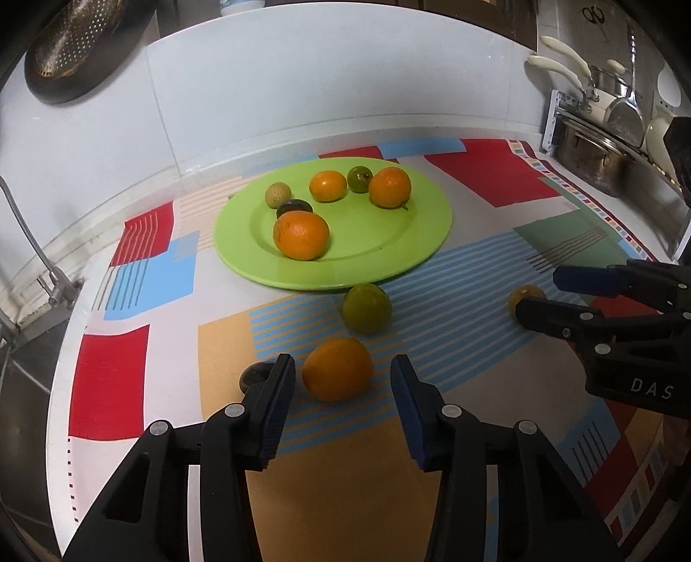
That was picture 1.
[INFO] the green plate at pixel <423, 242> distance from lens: 18.5cm.
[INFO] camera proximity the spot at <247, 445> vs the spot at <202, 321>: The spot at <247, 445>.
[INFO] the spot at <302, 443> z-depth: 11.7cm.
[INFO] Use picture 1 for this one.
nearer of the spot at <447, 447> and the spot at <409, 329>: The spot at <447, 447>.
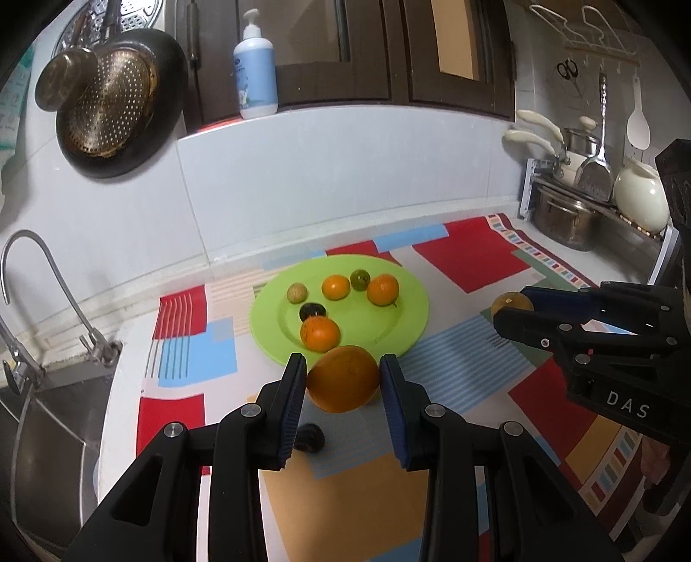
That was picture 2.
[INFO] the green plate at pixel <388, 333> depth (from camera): 28.2cm.
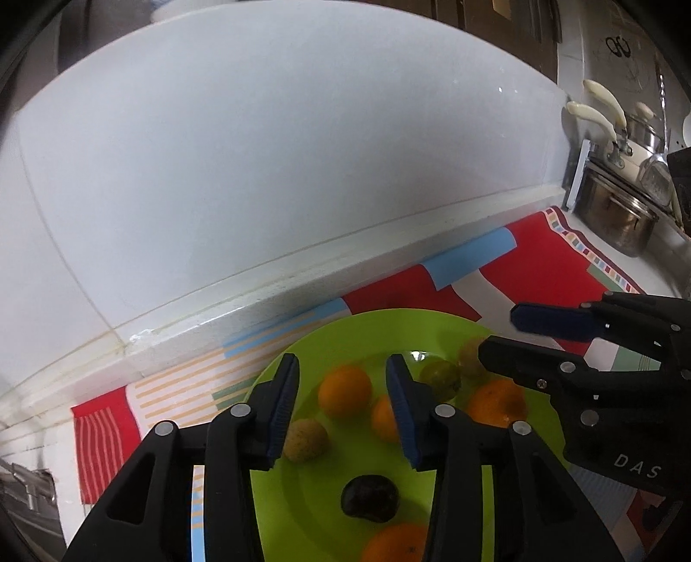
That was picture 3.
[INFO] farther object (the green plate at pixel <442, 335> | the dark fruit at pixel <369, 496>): The green plate.
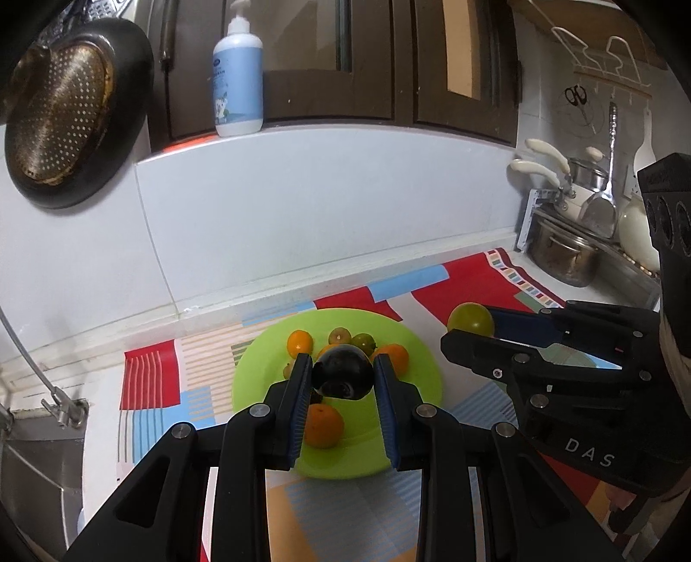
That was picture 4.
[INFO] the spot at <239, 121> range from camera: 23.1cm.
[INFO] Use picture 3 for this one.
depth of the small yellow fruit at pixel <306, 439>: 13.0cm.
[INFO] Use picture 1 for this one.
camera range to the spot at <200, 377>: 14.3cm.
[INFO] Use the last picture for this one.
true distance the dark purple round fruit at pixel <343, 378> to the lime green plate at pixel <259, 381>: 18.7cm.
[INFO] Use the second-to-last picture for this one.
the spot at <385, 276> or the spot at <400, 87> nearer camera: The spot at <400, 87>.
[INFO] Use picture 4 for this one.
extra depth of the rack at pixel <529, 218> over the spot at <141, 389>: 24.6cm.
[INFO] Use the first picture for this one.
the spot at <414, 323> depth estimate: 16.0cm.
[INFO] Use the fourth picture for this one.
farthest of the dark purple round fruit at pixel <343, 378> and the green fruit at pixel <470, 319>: The green fruit.
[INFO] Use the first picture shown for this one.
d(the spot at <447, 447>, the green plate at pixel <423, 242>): 15.0cm.
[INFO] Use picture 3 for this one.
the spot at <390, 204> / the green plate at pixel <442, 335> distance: 11.3cm.
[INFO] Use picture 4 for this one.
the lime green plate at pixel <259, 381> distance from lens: 26.0cm.
